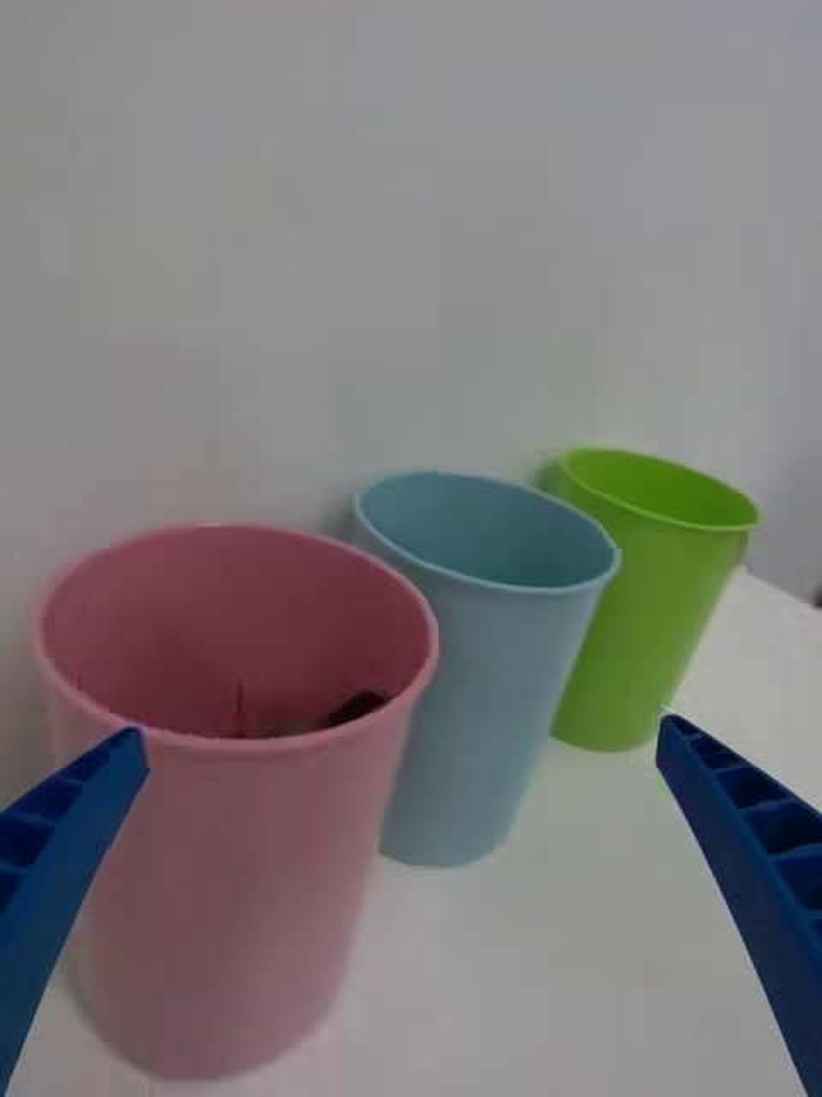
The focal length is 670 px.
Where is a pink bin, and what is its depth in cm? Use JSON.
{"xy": [225, 806], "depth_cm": 23.1}
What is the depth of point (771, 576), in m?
1.14
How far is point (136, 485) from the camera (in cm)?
35.1
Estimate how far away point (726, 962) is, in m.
0.42
